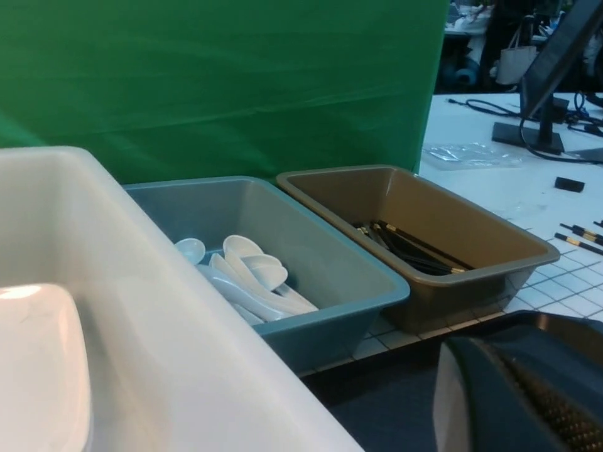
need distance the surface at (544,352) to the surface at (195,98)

Around 461 mm, point to point.

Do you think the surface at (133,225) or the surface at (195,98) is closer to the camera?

It's the surface at (133,225).

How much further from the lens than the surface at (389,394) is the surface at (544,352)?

Depth difference is 94 mm.

